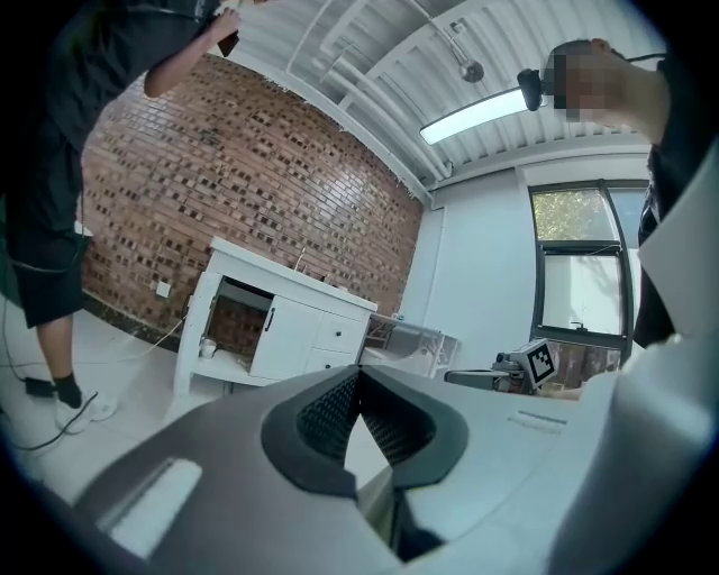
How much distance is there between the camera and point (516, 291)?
1188mm

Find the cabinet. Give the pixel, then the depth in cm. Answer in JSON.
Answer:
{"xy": [281, 331], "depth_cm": 81.2}

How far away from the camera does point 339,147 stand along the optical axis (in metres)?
1.45

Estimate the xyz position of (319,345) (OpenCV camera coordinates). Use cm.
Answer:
(-24.1, 35.0, 94.5)

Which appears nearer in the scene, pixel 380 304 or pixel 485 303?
pixel 485 303

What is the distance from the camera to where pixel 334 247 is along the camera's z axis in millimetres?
1495

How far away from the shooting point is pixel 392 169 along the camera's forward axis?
6.250 feet

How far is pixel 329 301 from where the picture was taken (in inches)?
38.32

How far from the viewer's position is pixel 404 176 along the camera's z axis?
2000mm

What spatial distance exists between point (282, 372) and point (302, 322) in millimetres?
298

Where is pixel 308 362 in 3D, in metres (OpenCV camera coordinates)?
(-0.301, 0.441, 0.904)

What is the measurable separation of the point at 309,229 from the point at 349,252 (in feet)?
1.44

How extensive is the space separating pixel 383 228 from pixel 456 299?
1100mm

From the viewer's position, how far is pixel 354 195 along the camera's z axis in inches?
62.80

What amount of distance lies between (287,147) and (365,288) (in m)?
1.50

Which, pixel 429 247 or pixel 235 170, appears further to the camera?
pixel 429 247

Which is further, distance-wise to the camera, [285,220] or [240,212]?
[285,220]

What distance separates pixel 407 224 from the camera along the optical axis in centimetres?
212.7
